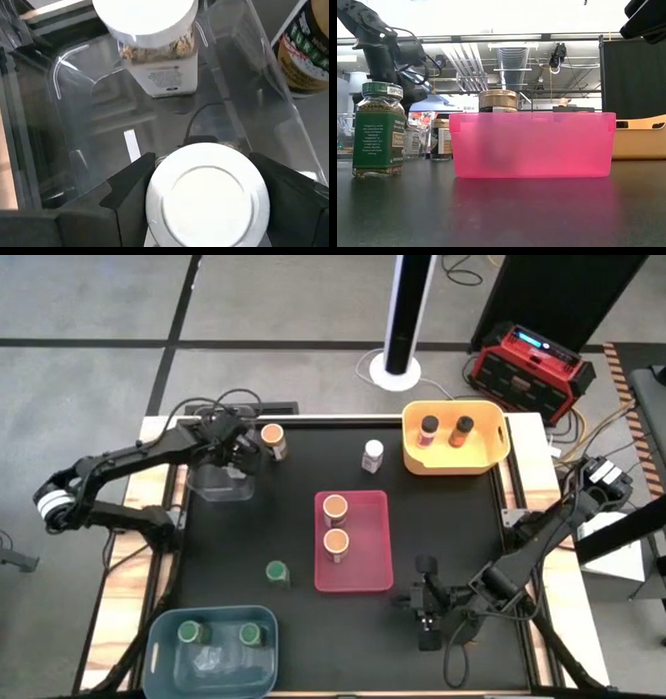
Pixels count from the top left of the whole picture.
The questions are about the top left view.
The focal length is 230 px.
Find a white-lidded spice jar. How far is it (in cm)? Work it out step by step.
Pixel: (206, 195)
Endpoints: (146, 194), (268, 194)
Span in the image = 268 − 146 = 122 px
Real span ≈ 4.4 cm
Distance = focal length × real span / span in the image = 230 × 4.4 / 122 = 8.3 cm
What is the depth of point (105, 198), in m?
0.06
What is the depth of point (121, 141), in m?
0.20
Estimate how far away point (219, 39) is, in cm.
20.3
